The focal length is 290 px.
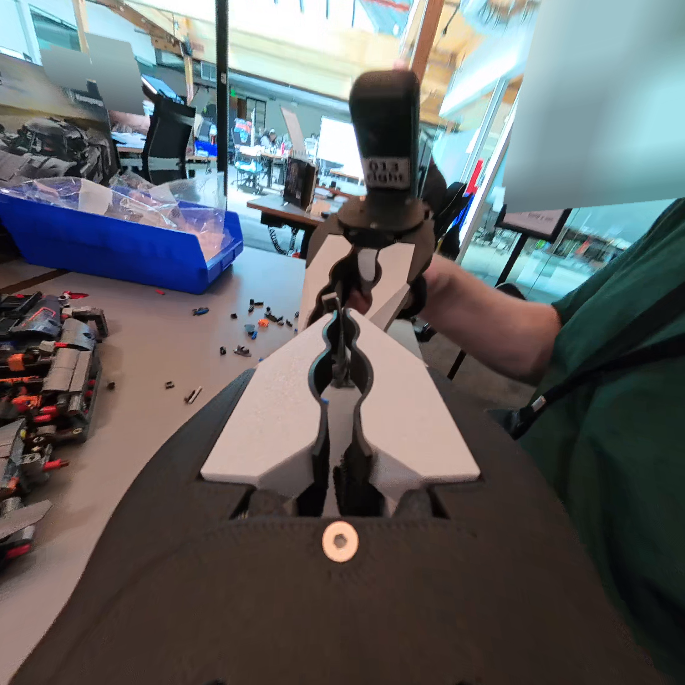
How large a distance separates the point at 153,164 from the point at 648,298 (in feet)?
8.490

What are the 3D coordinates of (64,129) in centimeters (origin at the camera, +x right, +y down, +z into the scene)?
(-47.3, -36.2, 48.8)

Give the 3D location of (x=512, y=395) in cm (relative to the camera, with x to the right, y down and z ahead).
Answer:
(106.1, 33.4, 179.7)

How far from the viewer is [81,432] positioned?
0.766 ft

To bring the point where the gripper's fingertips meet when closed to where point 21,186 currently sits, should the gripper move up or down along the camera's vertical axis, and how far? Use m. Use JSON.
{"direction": "up", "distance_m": 0.199}

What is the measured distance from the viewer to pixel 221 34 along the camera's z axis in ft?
3.837

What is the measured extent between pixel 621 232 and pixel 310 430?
15.632ft

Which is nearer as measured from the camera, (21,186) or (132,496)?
(132,496)

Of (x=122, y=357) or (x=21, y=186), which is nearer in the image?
(x=122, y=357)

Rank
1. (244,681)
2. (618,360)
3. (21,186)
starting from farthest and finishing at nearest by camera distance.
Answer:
(21,186)
(618,360)
(244,681)

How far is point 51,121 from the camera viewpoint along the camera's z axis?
1.522 ft

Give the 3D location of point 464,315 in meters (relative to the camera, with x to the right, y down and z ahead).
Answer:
(0.143, -0.032, 0.338)

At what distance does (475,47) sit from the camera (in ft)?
15.247

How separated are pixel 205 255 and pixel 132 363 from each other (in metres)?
0.276

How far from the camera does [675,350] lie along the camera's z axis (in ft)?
0.639

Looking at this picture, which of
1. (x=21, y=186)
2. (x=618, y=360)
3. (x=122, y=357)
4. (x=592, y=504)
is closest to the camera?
(x=592, y=504)

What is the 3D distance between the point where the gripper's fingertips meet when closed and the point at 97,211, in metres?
0.479

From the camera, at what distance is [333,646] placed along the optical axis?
0.127 ft

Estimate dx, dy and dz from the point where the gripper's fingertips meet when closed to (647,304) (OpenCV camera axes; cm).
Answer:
(24.7, -1.5, 8.2)

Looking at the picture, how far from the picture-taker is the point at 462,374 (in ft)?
6.120

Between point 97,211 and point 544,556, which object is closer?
point 544,556

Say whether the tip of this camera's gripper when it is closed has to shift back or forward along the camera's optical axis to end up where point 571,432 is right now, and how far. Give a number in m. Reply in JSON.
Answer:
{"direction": "forward", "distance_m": 0.093}

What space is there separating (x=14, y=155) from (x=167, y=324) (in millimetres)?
350

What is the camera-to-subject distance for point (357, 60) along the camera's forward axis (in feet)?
16.385

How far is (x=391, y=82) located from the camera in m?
0.174

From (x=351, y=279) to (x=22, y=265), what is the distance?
54.3cm

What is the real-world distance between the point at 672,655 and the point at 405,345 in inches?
15.17
